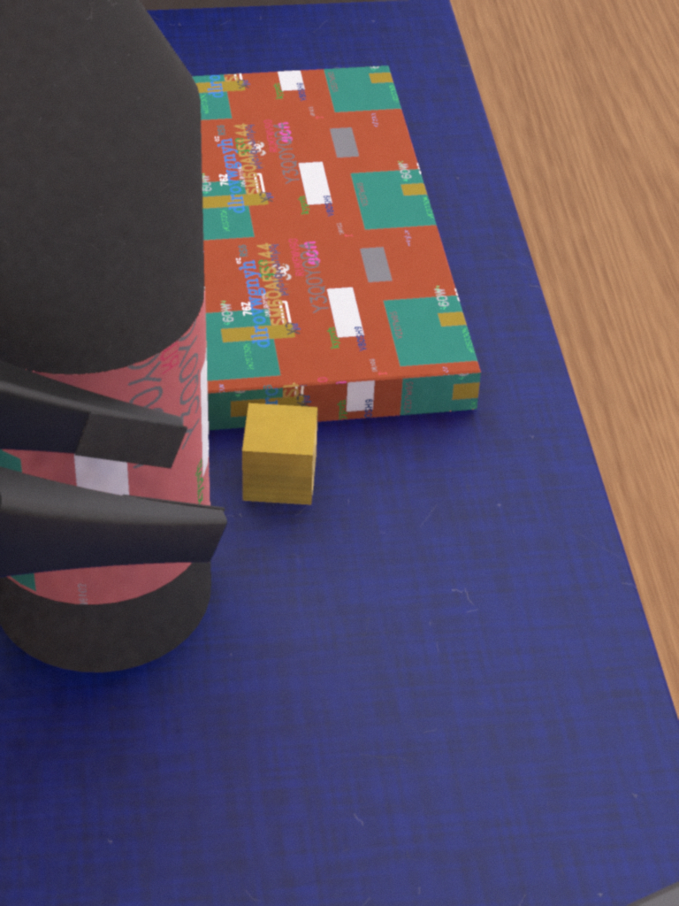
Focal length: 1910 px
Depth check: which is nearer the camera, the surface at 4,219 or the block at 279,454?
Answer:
the surface at 4,219
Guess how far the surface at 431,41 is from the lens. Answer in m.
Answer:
1.078 meters
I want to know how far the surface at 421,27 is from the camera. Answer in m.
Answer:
1.088 meters
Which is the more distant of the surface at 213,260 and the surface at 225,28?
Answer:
the surface at 225,28
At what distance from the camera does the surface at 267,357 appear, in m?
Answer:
0.844 meters
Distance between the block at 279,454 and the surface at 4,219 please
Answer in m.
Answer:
0.226 meters
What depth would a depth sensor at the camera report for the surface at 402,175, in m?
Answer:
0.945 meters
